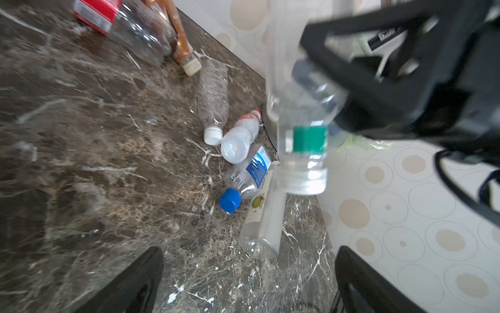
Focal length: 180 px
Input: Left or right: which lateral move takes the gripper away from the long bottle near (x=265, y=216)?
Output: left
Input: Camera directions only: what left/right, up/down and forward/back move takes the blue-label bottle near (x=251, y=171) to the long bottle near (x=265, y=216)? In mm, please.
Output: 23mm right / 71mm down / 3mm back
